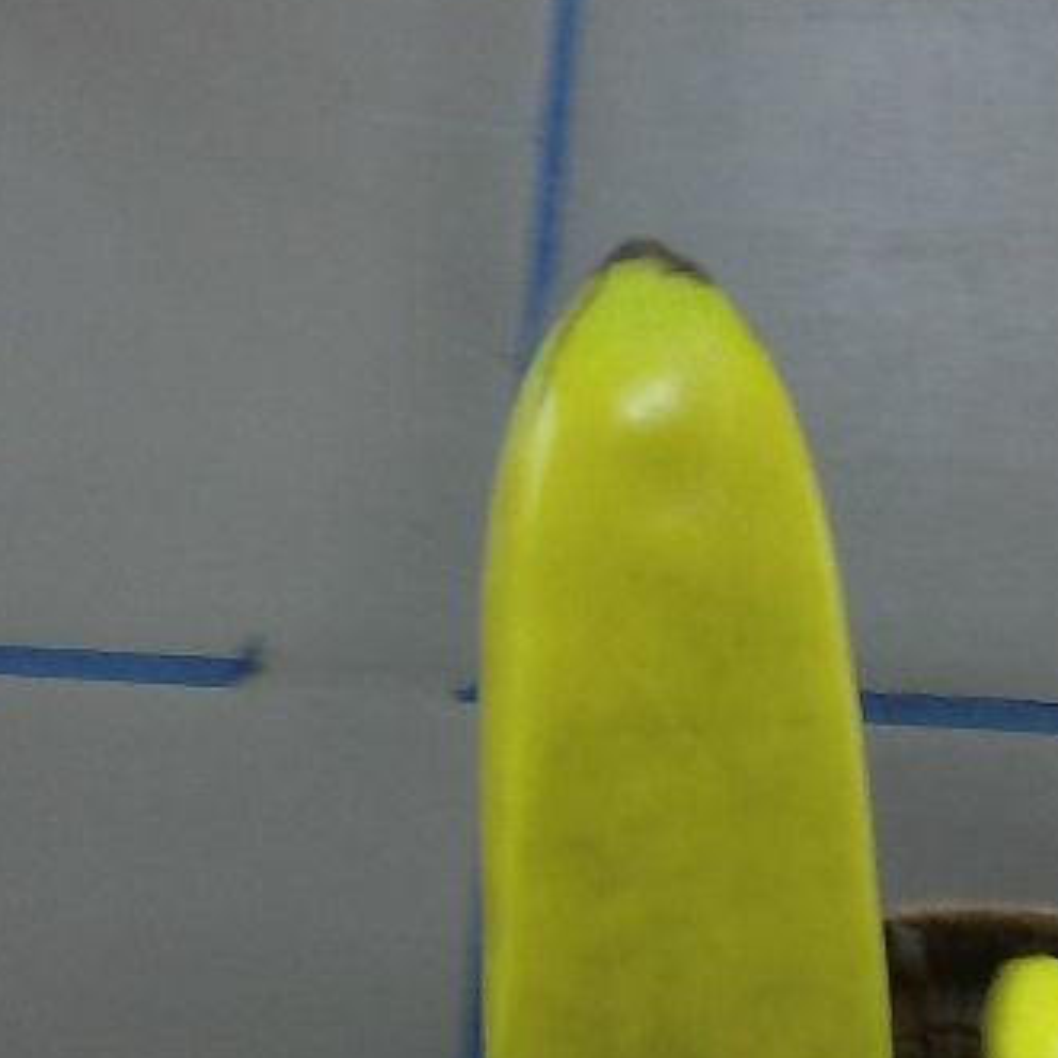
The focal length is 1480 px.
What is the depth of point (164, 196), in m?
0.53
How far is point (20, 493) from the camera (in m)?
0.51
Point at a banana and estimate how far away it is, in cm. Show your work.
Location: (688, 1037)
Endpoints: (484, 840), (871, 838)
Size in the image = sqrt((871 - 484)^2 + (840 - 838)^2) = 387 px
True size ≈ 3.4 cm
Depth = focal length * true size / size in the image = 1480 * 3.4 / 387 = 13.0 cm
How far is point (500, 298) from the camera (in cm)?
50.4
